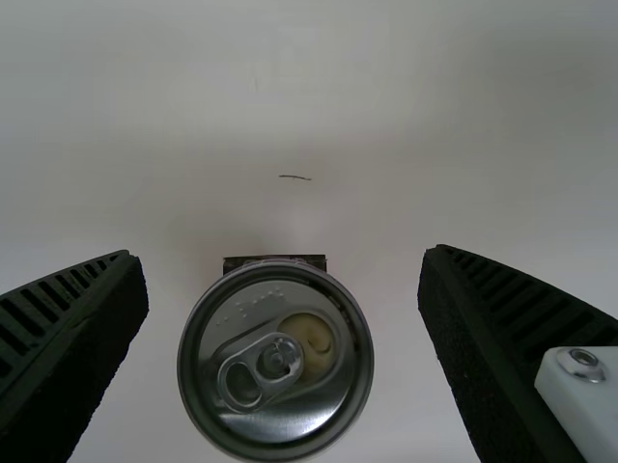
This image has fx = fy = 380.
- Depth estimate for the spot at (545, 390), please. Use a full sentence.
- In this image, the depth of the spot at (545, 390) is roughly 65 mm.
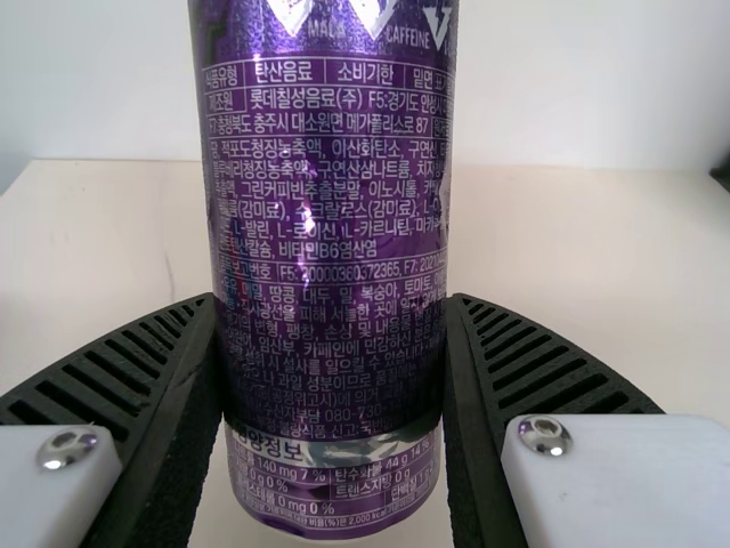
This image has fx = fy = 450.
- Depth estimate for the spot at (476, 317), please. Use a full sentence.
- In this image, the depth of the spot at (476, 317) is roughly 114 mm.
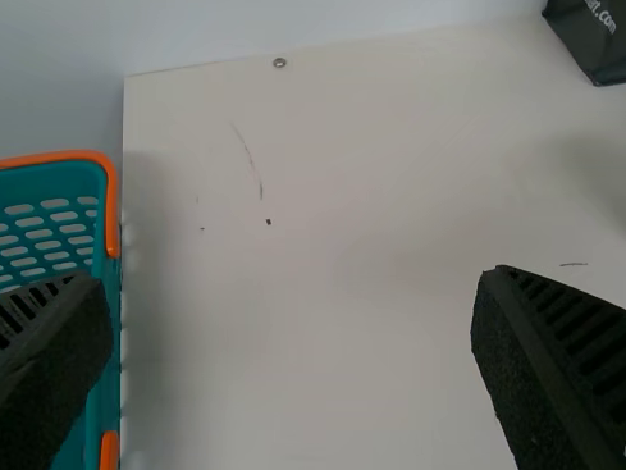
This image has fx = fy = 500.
- Depth estimate for the spot at (40, 352), please. Use a full sentence.
- In this image, the depth of the spot at (40, 352) is roughly 89 mm.
